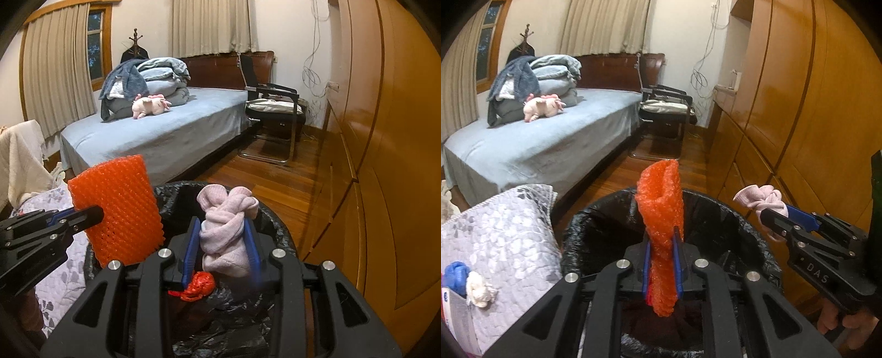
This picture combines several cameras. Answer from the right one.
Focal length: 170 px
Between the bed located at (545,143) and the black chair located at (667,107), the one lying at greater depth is the black chair.
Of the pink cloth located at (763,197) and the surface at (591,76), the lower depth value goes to the pink cloth located at (763,197).
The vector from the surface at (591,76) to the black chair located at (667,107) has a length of 154 centimeters.
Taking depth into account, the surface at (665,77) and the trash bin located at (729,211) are 212 centimeters apart.
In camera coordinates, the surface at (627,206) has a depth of 31 centimeters.
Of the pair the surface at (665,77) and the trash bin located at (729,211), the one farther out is the surface at (665,77).
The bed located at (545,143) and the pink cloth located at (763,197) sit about 78 centimeters from each other.
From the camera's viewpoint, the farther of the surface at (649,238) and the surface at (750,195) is the surface at (750,195).
